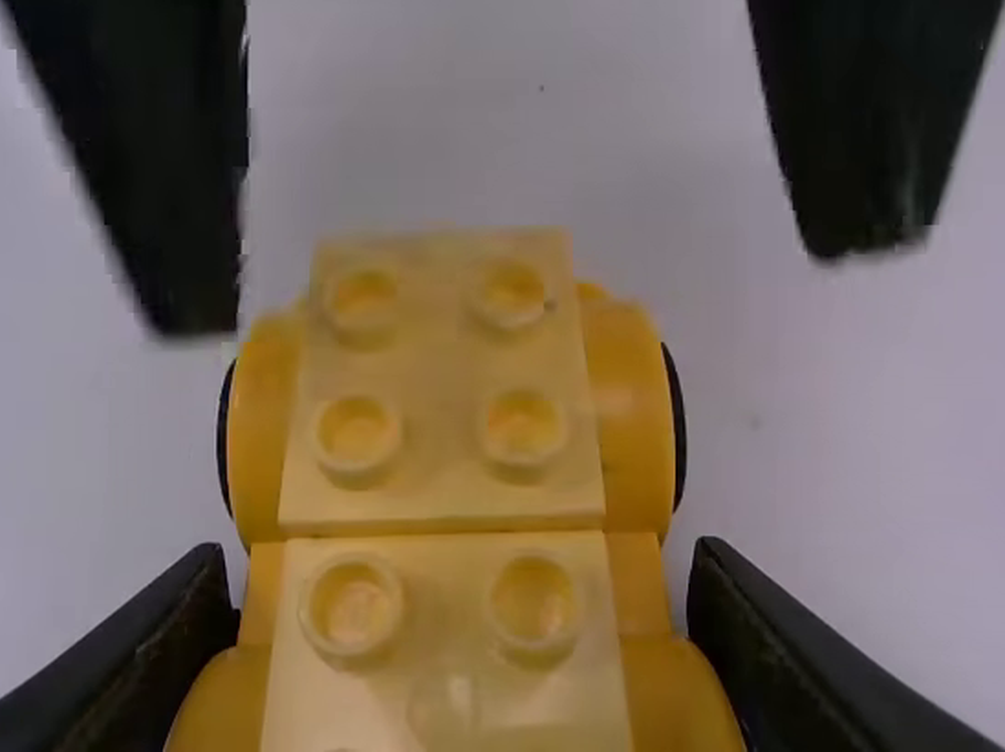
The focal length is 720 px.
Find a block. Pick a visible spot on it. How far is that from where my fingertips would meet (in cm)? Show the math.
Where the fingertips would meet: pixel (463, 584), depth: about 9.5 cm
Block: pixel (475, 641), depth: about 6.3 cm
Forward = object depth - fingertip depth = 6.3 - 9.5 = -3.2 cm
Right of the fingertips: about 0.1 cm
Down from the fingertips: about -0.7 cm
Straight-line distance = sqrt(forward^2 + right^2 + down^2) = sqrt((-3.2)^2 + 0.1^2 + (-0.7)^2) = 3.3 cm
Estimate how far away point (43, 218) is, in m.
0.16
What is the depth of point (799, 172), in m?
0.07
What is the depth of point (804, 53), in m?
0.07
